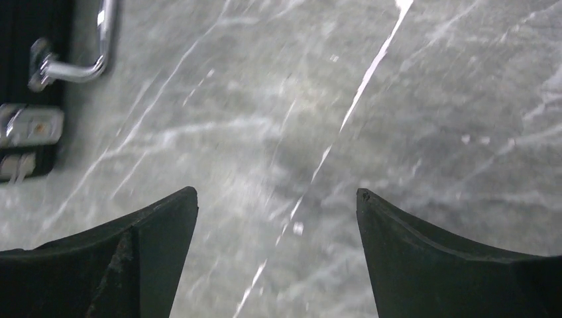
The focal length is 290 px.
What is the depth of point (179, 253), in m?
0.13
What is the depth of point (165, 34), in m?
0.21
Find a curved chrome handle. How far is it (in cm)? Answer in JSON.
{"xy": [50, 69], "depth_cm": 20.6}
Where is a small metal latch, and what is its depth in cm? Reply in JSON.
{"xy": [30, 124], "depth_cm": 21.4}
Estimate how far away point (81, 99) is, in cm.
23.9
